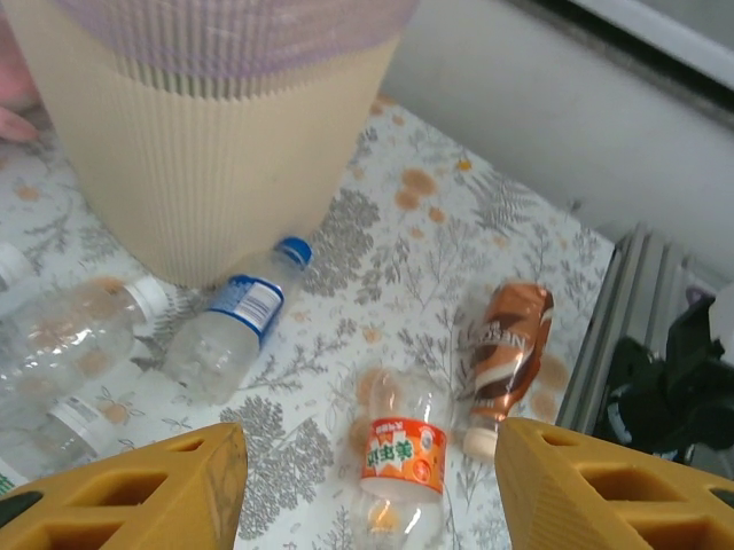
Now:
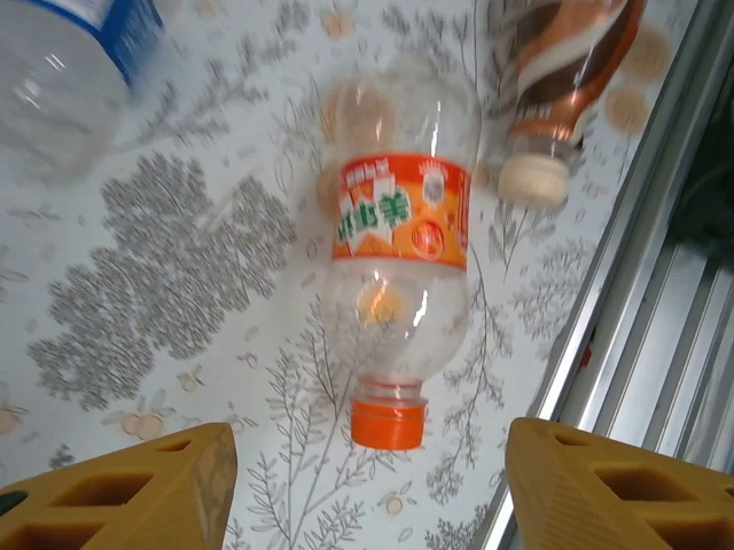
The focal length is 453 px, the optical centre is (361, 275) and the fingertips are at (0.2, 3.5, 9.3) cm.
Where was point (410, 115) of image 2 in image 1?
[411, 394]
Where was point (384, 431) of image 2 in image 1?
out of view
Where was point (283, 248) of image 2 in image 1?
[324, 468]
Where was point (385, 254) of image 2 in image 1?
[397, 477]
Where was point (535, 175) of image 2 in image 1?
[486, 441]
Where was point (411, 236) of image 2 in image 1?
[412, 468]
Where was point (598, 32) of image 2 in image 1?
[517, 364]
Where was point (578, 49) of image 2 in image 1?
[508, 371]
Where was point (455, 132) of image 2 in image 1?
[437, 407]
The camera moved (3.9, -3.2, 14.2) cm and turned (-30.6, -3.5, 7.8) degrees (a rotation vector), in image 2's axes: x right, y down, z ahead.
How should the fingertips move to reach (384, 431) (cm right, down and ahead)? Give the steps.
Same point in image 1: out of view, so can't triangulate
Estimated depth ≈ 17.4 cm
Right of the camera = (x − centre x) × depth / focal length = (384 − 361) × 17.4 / 453 = 0.9 cm
Down from the camera = (y − centre y) × depth / focal length = (431 − 275) × 17.4 / 453 = 6.0 cm
From the fingertips = (right, down, depth) − fingertips = (0.9, 6.0, 17.4) − (0.2, 3.5, 9.3) = (0.7, 2.5, 8.1) cm
Is that point where the fingertips would close? no
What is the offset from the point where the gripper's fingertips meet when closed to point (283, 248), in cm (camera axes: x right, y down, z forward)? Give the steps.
Same point in image 1: (324, 468)
Lens distortion: small
Without the rotation = (324, 468) rotated by (30.6, 3.5, -7.8) degrees = (363, 217)
Disparity in x = 363 − 283 = 80 px
Pixels from centre = 363 − 361 = 2 px
Depth = (focal length × move right − pixels from centre × move ahead) / disparity = (453 × 3.9 − 2 × 14.2) / 80 = (1766.7 − 28.4) / 80 = 1738.3 / 80 = 21.7 cm
Right of the camera = (x − centre x) × depth / focal length = (283 − 361) × 21.7 / 453 = -3.7 cm
Down from the camera = (y − centre y) × depth / focal length = (248 − 275) × 21.7 / 453 = -1.3 cm
From the fingertips = (right, down, depth) − fingertips = (-3.7, -1.3, 21.7) − (0.2, 3.5, 9.3) = (-3.9, -4.8, 12.4) cm
Is that point where the fingertips would close? no
